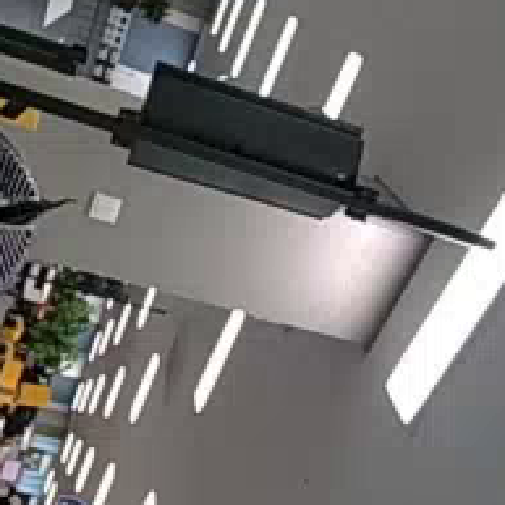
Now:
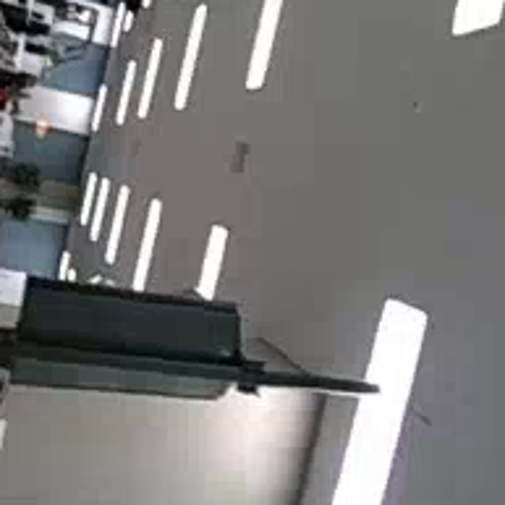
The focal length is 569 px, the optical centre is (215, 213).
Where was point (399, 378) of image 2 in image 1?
out of view
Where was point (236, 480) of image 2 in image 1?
[323, 297]
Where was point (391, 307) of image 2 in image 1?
out of view
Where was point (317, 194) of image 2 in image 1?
[477, 30]
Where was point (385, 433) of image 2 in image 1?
[485, 287]
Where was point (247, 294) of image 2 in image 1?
[370, 128]
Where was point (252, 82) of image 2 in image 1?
out of view
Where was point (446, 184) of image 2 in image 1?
out of view
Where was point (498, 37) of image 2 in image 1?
out of view
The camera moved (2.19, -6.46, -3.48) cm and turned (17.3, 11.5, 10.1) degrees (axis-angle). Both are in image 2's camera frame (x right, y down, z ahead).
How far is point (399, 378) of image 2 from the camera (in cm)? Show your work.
In image 1: out of view, so can't triangulate
Depth ~ 232.7 cm
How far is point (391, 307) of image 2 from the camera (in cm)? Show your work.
In image 1: out of view, so can't triangulate
Depth ~ 245.7 cm
